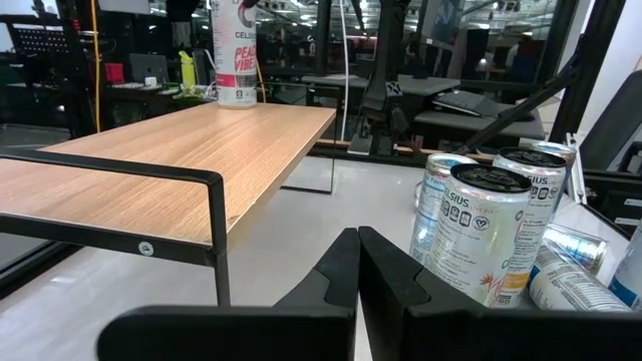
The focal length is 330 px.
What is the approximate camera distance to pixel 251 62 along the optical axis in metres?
0.45

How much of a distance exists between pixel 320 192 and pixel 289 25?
113.97 inches

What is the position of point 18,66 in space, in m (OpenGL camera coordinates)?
(-2.174, 0.833, -2.292)

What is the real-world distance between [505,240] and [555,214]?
1.387 ft

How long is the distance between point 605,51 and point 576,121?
132 millimetres

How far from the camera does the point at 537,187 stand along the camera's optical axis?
0.27m

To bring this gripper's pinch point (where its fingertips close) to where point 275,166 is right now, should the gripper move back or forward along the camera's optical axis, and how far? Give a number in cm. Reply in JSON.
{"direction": "forward", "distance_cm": 13.1}

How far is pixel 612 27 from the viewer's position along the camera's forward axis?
57.5 centimetres

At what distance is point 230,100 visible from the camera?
452mm

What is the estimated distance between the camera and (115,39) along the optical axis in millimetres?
2913

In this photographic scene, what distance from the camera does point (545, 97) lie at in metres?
0.65

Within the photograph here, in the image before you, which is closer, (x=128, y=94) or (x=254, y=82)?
(x=254, y=82)

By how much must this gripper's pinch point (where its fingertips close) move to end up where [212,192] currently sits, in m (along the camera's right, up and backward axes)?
(-0.057, 0.016, -0.025)

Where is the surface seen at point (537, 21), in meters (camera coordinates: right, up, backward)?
(2.030, 1.545, -3.058)

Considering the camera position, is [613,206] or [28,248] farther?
[613,206]

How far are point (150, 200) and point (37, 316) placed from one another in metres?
0.22

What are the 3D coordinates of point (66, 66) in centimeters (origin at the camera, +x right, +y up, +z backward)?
(-177.6, 80.8, -221.7)

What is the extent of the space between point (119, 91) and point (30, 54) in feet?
2.40

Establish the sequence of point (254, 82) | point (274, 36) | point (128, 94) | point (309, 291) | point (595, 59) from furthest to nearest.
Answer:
point (274, 36) → point (128, 94) → point (595, 59) → point (254, 82) → point (309, 291)

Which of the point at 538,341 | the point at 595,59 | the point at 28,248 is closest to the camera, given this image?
the point at 538,341

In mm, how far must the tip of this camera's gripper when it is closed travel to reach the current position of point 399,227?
378

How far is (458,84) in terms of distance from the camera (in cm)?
144.5

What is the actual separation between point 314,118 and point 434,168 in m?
0.17

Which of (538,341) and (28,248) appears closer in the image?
(538,341)

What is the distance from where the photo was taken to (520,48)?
3152 millimetres

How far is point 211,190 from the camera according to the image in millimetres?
134

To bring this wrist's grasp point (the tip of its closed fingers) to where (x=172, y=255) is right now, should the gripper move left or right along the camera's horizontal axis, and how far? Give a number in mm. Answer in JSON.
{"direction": "left", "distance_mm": 83}
